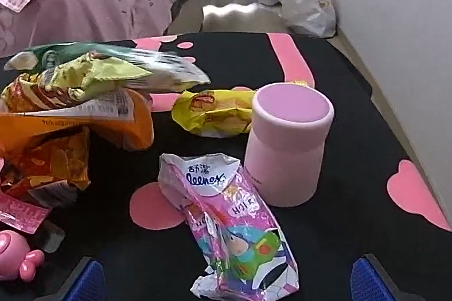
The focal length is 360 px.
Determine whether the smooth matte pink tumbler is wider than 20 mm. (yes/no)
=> Yes
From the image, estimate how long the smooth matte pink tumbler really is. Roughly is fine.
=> About 80 mm
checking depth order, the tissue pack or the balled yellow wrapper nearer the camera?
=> The tissue pack
